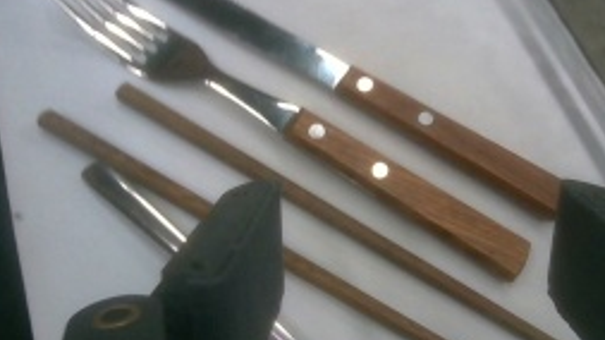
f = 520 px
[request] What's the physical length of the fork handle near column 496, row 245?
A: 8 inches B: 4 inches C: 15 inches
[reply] B
